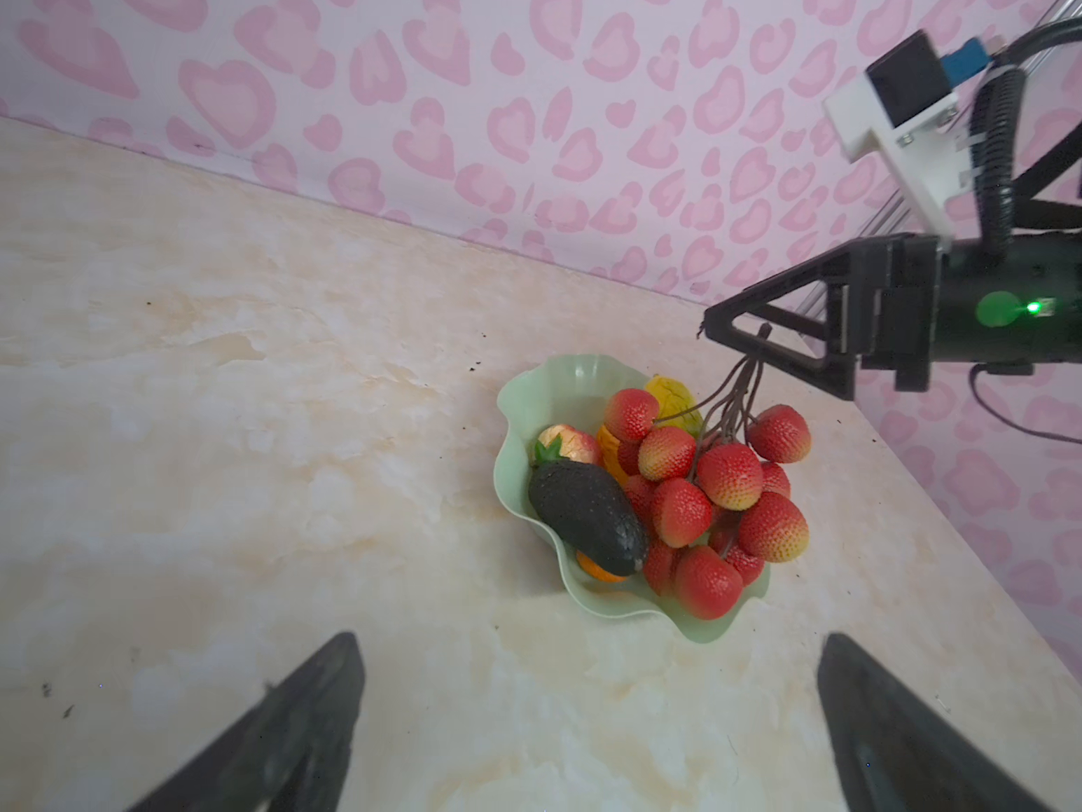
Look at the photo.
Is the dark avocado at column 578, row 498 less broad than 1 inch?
No.
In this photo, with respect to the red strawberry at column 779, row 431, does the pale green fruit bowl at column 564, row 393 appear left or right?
left
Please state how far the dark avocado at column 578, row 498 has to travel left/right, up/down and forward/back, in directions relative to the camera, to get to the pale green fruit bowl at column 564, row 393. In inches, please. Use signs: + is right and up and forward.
-0.5, +2.4, +3.6
